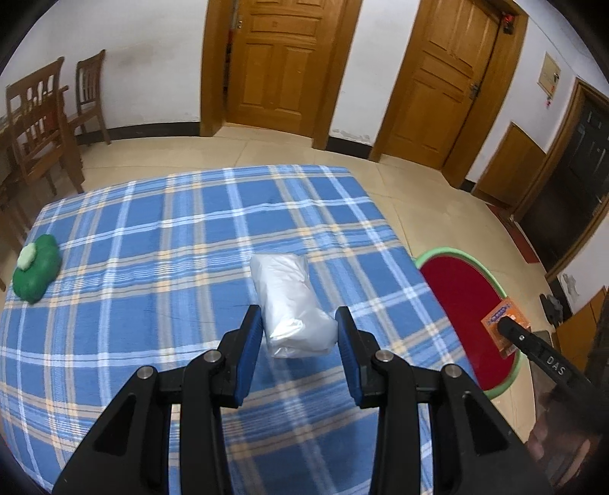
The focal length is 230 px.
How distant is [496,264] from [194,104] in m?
2.451

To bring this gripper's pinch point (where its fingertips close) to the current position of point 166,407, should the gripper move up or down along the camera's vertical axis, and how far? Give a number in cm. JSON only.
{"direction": "down", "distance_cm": 2.0}

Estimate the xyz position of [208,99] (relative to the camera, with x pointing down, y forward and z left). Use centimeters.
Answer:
(-111.0, 134.1, 67.5)

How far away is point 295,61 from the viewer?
1.321m

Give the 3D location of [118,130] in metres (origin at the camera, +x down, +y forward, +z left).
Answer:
(-1.080, 1.387, 1.628)

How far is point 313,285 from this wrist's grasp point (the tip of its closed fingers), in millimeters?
88

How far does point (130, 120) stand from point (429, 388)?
7.489ft

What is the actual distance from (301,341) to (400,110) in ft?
6.695

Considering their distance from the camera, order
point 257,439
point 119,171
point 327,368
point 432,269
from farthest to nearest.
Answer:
1. point 119,171
2. point 432,269
3. point 327,368
4. point 257,439

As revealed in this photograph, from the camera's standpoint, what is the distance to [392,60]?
106.9cm

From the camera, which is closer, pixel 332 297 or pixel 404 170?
pixel 332 297

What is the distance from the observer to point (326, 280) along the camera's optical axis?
223 millimetres

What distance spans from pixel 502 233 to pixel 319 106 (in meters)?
1.895

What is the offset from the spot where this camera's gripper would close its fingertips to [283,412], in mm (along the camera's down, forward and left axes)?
(82, 11, 13)

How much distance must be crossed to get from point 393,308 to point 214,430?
20.3cm

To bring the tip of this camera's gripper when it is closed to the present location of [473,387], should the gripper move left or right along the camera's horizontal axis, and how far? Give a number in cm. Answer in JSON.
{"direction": "right", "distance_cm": 5.7}

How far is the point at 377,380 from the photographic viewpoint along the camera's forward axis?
0.221ft

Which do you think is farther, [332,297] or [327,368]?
[332,297]

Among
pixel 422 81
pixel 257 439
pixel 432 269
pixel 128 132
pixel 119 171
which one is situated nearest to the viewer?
pixel 257 439

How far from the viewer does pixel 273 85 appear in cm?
149.3

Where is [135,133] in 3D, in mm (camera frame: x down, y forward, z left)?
(-1023, 1444, 1429)

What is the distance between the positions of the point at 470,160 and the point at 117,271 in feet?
7.680

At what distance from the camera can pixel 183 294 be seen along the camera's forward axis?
7.39 inches

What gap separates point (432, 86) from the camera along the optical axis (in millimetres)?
1328

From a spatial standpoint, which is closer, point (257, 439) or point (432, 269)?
point (257, 439)

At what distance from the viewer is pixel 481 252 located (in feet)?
4.046

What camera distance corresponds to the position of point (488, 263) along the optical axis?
3.864ft
